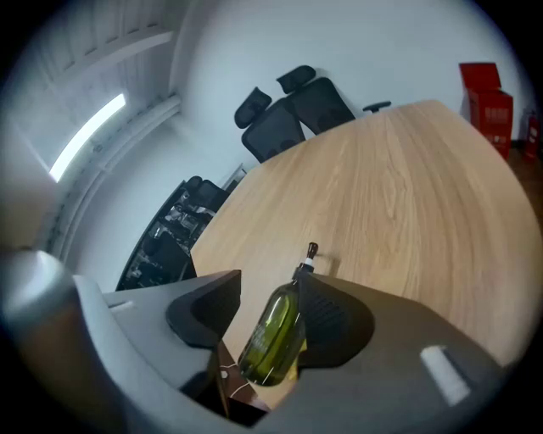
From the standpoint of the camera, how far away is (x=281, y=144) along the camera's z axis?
924mm

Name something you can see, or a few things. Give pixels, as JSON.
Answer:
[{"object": "bottle", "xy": [276, 335]}]

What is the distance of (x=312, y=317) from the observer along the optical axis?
0.072m

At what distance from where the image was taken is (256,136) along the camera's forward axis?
97.0 cm
